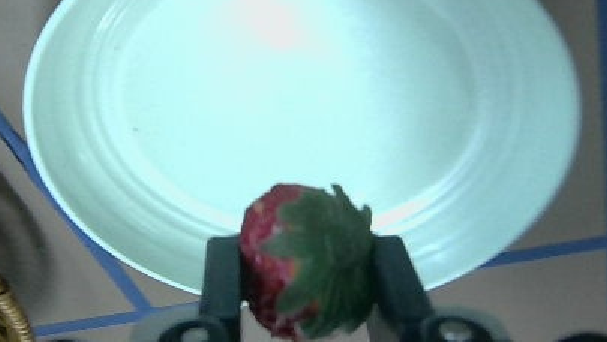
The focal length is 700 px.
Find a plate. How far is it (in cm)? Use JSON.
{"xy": [310, 42], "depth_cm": 24.6}
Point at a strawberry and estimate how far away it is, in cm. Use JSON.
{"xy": [303, 237], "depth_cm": 13.5}
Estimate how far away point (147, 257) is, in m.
0.304
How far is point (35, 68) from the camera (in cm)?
23.4
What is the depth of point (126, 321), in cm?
38.2
